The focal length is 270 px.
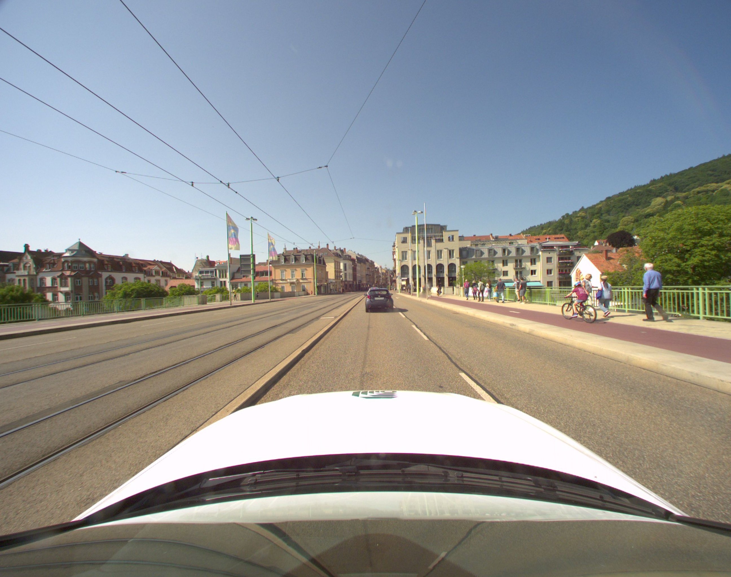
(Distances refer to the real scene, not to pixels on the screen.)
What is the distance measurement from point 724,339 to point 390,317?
10.1 m

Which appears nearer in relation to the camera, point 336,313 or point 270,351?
point 270,351

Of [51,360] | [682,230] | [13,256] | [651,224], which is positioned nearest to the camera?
[51,360]

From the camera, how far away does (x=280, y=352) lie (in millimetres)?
6269

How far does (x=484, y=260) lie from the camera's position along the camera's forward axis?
6610 cm

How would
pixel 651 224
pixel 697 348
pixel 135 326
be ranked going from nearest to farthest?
pixel 697 348 → pixel 135 326 → pixel 651 224

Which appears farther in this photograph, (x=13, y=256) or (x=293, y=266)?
(x=13, y=256)

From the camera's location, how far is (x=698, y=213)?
1077 inches

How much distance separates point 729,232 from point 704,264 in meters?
3.54

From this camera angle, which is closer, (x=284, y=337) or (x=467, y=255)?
(x=284, y=337)

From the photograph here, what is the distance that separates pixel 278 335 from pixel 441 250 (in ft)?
206

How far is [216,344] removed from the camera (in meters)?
7.33

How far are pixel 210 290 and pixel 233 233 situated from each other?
123 feet

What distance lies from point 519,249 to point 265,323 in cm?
7133

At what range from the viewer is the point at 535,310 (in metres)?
13.0

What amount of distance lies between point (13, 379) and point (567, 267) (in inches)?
3066

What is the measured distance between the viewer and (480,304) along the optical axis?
705 inches

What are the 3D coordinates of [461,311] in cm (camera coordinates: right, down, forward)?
(510, 136, 1539)

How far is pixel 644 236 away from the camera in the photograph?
111 ft

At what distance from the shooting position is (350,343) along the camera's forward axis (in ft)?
24.4

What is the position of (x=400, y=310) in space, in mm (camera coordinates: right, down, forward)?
(1945, 1529, 17693)

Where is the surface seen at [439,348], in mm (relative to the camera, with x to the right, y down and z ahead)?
(1710, 1489, 6747)

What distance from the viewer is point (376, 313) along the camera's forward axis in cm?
1568
